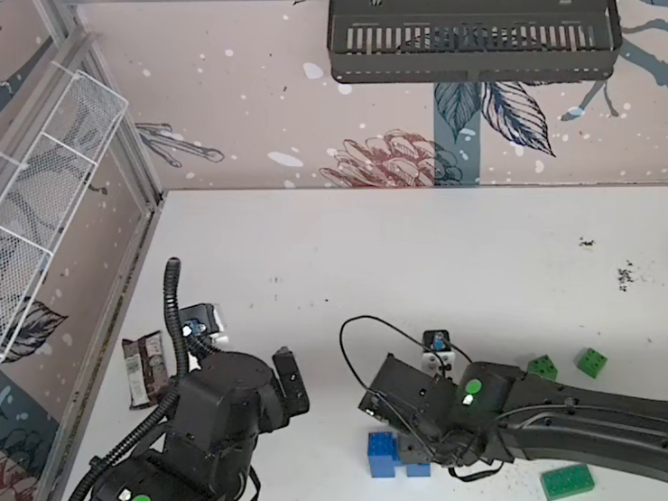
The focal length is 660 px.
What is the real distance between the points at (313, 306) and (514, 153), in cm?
46.7
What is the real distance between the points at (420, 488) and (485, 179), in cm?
60.0
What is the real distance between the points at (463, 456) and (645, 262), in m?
0.657
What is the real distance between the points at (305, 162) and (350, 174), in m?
0.087
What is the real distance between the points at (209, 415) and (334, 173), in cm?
79.0
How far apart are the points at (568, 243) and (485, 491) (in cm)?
46.5
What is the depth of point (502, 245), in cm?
114.5
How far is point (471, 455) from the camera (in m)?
0.573
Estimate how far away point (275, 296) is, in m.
1.087
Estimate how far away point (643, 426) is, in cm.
50.7
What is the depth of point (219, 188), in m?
1.270
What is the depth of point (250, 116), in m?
1.161
